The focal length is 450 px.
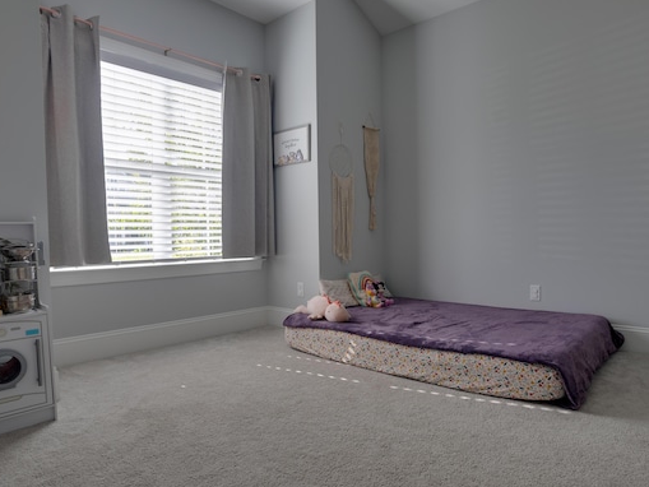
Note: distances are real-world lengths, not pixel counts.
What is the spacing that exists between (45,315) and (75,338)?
1.04m

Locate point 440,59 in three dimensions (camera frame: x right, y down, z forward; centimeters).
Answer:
(101, -162, 406)

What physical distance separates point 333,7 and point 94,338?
3.31 m

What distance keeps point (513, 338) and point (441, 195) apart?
1753 mm

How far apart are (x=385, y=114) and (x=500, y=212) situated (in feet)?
4.91

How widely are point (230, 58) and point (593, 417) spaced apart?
146 inches

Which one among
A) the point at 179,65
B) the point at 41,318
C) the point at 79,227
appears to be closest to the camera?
the point at 41,318

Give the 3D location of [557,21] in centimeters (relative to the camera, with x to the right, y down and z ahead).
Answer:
(172, -164, 345)

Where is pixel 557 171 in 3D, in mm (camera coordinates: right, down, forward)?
(1741, -535, 3451)

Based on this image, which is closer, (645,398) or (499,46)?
(645,398)

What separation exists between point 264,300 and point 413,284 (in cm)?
143

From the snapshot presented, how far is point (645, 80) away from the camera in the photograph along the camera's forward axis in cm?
311

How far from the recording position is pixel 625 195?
318cm

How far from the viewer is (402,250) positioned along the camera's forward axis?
171 inches

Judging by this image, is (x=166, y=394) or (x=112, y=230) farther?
(x=112, y=230)

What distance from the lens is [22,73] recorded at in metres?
2.16

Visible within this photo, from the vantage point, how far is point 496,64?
374 cm

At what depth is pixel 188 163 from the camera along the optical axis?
3.68m

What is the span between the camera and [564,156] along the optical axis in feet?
11.2

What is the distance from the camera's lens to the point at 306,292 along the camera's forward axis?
12.9 feet

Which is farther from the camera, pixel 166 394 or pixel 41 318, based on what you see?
pixel 166 394

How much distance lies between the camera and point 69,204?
112 inches

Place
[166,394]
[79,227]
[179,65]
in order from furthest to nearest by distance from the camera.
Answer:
[179,65]
[79,227]
[166,394]
